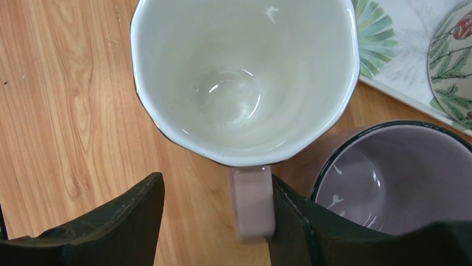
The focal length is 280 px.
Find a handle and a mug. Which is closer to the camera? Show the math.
Handle: at (250, 180), depth ≈ 11.1 cm
Mug: at (246, 104), depth ≈ 19.3 cm
Depths: 11.1 < 19.3
Closer to the camera: handle
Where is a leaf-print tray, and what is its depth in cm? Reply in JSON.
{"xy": [398, 14], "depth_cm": 20.6}
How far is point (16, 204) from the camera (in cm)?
20.8
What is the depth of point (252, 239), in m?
0.11
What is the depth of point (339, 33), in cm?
10.3
